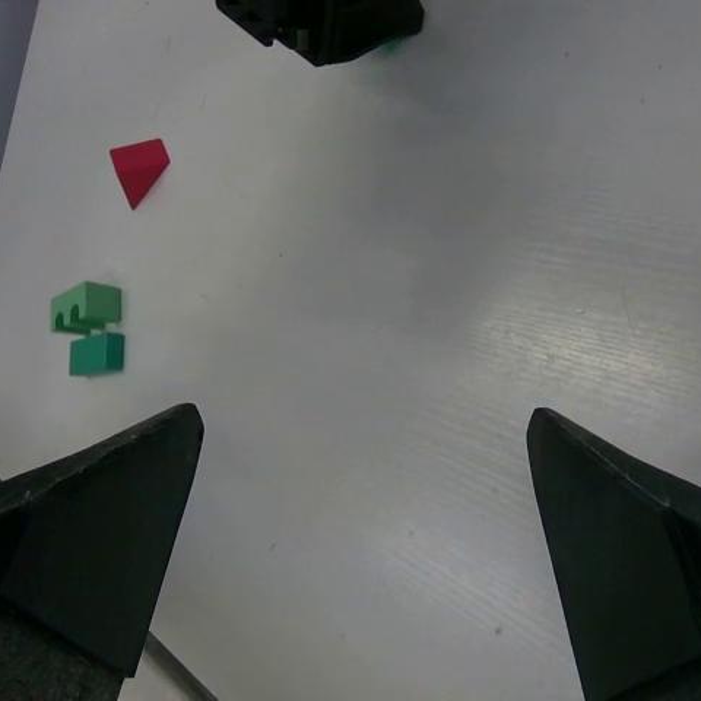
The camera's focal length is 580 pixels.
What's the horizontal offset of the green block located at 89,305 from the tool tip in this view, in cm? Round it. Should be 23 centimeters left.
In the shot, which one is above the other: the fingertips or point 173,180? Point 173,180 appears above the fingertips in the shot.
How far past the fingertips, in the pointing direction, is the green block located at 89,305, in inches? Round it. 9 inches forward.
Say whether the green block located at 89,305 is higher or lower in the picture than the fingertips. The green block located at 89,305 is higher in the picture.
